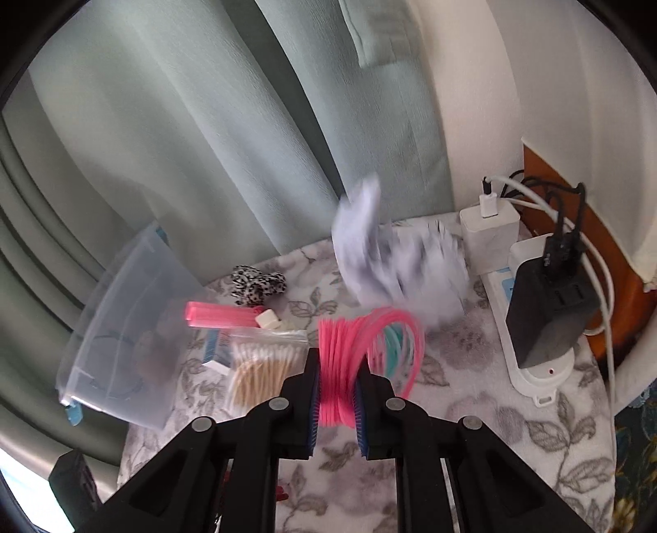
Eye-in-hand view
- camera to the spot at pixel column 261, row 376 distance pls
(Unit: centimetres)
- 21.1 centimeters
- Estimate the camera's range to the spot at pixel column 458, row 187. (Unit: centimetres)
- 27.2 centimeters
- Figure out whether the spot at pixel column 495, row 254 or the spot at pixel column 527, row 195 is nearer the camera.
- the spot at pixel column 527, row 195
